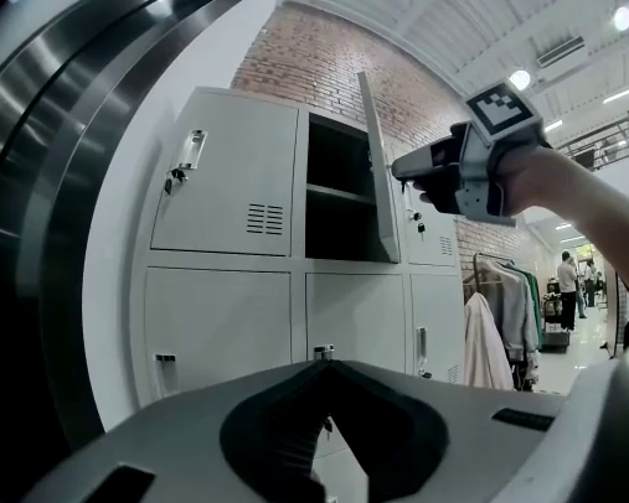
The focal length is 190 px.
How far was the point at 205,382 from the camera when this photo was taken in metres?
0.247

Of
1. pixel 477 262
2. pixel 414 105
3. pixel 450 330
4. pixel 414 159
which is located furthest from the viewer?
pixel 414 105

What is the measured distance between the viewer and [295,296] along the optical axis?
33.5 cm

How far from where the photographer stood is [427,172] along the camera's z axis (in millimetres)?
205

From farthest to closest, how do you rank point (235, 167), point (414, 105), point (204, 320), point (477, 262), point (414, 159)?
point (414, 105) → point (477, 262) → point (235, 167) → point (204, 320) → point (414, 159)

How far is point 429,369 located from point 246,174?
2.211 ft

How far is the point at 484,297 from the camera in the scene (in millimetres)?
896

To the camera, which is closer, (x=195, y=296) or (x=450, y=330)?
(x=195, y=296)

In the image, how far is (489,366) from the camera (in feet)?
2.237

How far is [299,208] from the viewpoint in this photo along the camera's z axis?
1.230 feet

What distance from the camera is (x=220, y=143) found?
345mm

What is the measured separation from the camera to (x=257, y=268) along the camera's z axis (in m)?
0.324

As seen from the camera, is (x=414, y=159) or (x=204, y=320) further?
(x=204, y=320)

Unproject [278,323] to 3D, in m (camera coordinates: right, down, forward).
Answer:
(-0.064, 0.127, 0.314)

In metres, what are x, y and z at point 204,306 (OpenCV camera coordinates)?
(-0.182, 0.088, 0.280)

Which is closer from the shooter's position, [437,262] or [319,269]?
[319,269]

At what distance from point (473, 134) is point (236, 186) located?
14.65 inches

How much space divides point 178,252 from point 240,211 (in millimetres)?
129

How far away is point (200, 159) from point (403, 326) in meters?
0.585

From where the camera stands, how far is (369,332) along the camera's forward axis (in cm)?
37.1

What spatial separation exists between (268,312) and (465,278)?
4.307ft

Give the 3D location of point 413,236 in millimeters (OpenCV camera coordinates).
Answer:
(277, -46, 481)

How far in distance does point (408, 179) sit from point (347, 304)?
258mm
